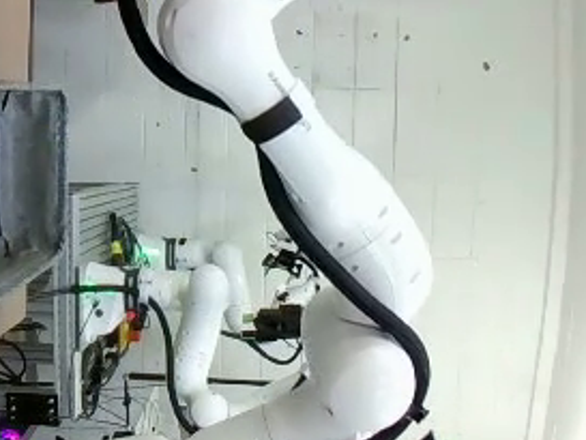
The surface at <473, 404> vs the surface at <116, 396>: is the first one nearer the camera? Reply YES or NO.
NO.
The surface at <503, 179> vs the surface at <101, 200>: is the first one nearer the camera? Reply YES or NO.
NO.
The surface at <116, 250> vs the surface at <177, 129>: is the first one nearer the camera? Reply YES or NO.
YES.
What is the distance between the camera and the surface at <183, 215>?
3.50 m.
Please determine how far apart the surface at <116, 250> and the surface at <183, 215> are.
1.20 m.
